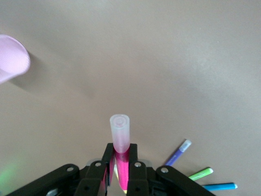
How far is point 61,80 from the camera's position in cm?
36.1

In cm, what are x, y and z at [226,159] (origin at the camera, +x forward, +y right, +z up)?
(46.8, 28.3, -17.9)

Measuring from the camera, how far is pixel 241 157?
46.3 cm

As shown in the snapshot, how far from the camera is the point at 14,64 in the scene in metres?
0.339

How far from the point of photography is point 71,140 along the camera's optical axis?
1.441 ft

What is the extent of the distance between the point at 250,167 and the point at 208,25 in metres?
0.451

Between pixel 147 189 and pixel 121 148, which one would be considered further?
pixel 121 148

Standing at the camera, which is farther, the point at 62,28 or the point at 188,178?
the point at 62,28

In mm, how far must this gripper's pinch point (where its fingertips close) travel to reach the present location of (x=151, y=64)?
232

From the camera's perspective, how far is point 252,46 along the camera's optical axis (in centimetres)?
32.2

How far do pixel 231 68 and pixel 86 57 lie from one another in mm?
317

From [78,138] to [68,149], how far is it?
0.055 meters

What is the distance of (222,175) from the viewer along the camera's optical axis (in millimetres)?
500

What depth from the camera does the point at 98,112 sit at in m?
0.399

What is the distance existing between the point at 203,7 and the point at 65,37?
27.3 centimetres

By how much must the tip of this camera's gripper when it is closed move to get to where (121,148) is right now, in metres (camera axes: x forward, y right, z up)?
(-0.023, 0.001, 0.019)

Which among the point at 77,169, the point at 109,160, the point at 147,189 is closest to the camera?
the point at 147,189

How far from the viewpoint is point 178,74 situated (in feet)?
1.153

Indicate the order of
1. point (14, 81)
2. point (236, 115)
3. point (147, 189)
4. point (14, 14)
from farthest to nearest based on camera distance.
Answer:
point (236, 115)
point (14, 81)
point (14, 14)
point (147, 189)

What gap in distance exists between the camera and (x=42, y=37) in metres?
0.319

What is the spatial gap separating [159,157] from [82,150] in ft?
0.736

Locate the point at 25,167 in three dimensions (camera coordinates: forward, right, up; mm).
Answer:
(492, -335, -213)

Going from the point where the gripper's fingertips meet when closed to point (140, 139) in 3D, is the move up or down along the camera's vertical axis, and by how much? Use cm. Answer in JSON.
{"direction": "down", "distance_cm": 4.7}

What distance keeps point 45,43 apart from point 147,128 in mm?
308

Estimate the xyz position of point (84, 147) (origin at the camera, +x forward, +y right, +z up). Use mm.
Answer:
(453, -136, -138)

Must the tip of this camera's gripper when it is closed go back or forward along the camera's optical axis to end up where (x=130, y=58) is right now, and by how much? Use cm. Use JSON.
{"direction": "forward", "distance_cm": 17.3}
